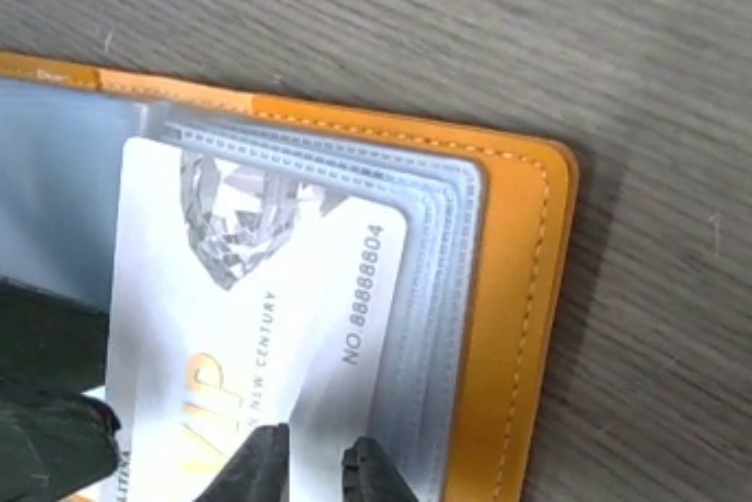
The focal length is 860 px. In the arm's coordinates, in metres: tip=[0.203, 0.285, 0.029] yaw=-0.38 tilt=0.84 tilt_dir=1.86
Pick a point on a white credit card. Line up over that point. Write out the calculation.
White credit card: at (253, 272)
Going straight down, the gripper lands at: (336, 438)
Gap right in the picture ≈ -0.017 m
Gap up in the picture ≈ 0.029 m
Picture right, in the arm's axes = (cos(yaw), sin(yaw)) = (cos(-0.38), sin(-0.38)) = (0.929, -0.371)
Picture up, in the arm's axes = (-sin(yaw), cos(yaw)) = (0.371, 0.929)
Move = gap right × picture right + gap up × picture up = -0.017 × (0.929, -0.371) + 0.029 × (0.371, 0.929) = (-0.005, 0.033) m
New position = tip + move = (0.203, 0.285) + (-0.005, 0.033) = (0.198, 0.318) m
Distance to move = √((-0.005)² + 0.033²) = 0.033 m
Lined up to begin with (within 0.02 m)? 0.033 ≥ 0.02, so no
